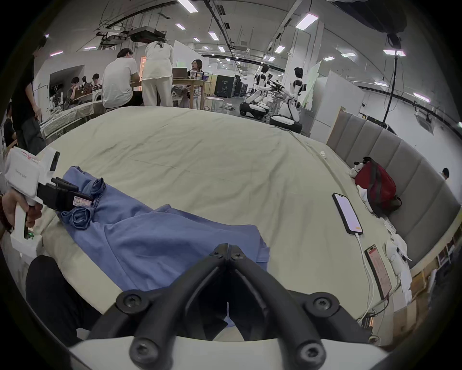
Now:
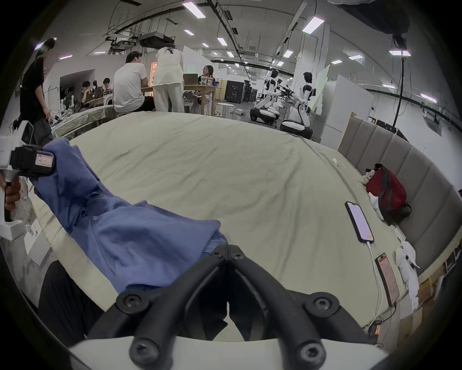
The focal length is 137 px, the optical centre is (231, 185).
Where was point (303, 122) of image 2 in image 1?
[292, 117]
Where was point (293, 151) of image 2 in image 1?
[280, 143]
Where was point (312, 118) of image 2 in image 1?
[302, 113]
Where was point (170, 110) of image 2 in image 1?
[158, 104]
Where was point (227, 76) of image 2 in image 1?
[217, 71]
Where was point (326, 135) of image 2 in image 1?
[315, 129]
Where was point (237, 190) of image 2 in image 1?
[220, 181]
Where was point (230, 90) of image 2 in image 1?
[220, 85]
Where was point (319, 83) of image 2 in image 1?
[310, 78]
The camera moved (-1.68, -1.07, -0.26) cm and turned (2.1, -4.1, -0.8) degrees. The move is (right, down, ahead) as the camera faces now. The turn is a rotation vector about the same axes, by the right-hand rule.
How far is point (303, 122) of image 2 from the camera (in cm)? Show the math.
In image 1: (292, 117)
Lens distortion: too large to triangulate
Depth by eye ≈ 250.8 cm
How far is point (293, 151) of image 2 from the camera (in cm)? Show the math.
In image 1: (280, 143)
Lens distortion: too large to triangulate
Depth by eye ≈ 63.0 cm
